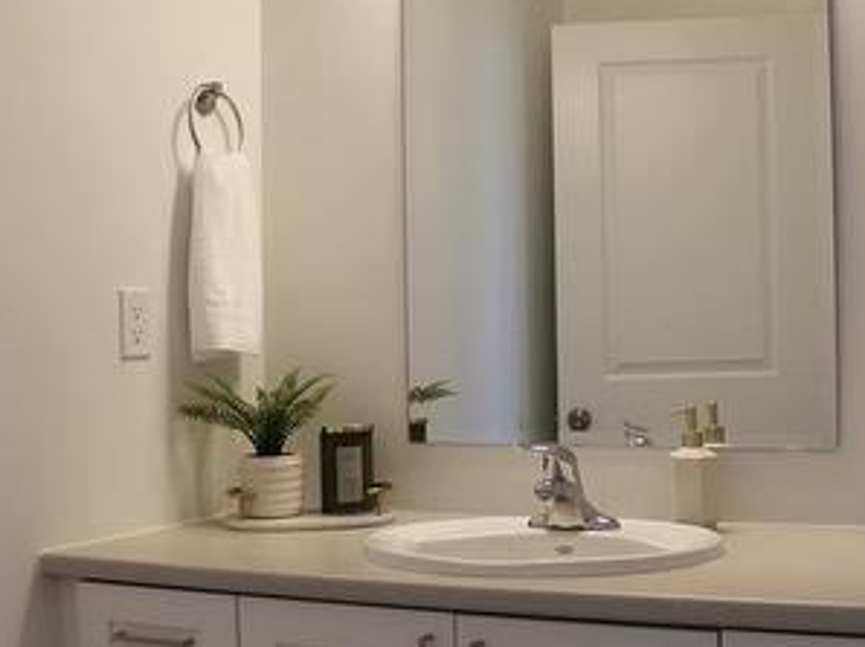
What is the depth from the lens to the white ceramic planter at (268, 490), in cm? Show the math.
Opposite edges: (271, 455), (271, 519)
True size parallel to the image plane ≈ 10.6 cm
Size in pixels = 519 - 455 = 64 px
Focal length ≈ 1160 px
Distance = focal length * true size / size in pixels = 1160 * 10.6 / 64 = 192.1 cm
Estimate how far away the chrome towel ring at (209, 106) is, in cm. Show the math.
Opposite edges: (199, 82), (199, 152)
True size parallel to the image plane ≈ 12.1 cm
Size in pixels = 152 - 82 = 70 px
Distance = focal length * true size / size in pixels = 1160 * 12.1 / 70 = 200.5 cm
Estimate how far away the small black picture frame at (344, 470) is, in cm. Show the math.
Opposite edges: (346, 425), (349, 515)
True size parallel to the image plane ≈ 15.1 cm
Size in pixels = sqrt((349 - 346)^2 + (515 - 425)^2) = 90 px
Distance = focal length * true size / size in pixels = 1160 * 15.1 / 90 = 194.6 cm
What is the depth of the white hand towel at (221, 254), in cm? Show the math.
Opposite edges: (226, 150), (225, 355)
True size parallel to the image plane ≈ 34.1 cm
Size in pixels = sqrt((226 - 225)^2 + (355 - 150)^2) = 205 px
Distance = focal length * true size / size in pixels = 1160 * 34.1 / 205 = 193.0 cm
